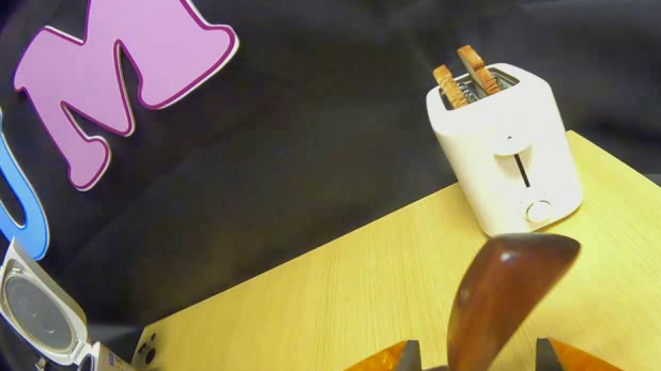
- How far is the surface at (464, 259) from the surface at (386, 248) (m)? Just the number.
= 0.141
- Judging from the image, how far is the surface at (259, 289) from the surface at (636, 274) (m)? Just the number.
= 0.584
- Give the depth of the surface at (386, 248) relative to the camera. (in m) Just the number.
= 0.506
